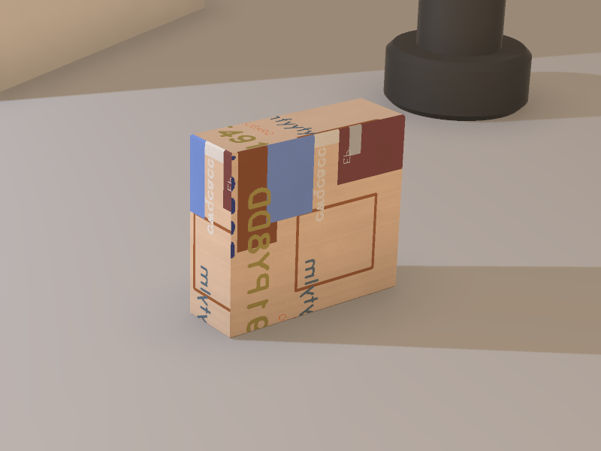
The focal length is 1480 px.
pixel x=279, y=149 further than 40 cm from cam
Yes

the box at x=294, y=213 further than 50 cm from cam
Yes

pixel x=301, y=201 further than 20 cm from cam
Yes

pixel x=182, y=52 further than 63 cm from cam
Yes

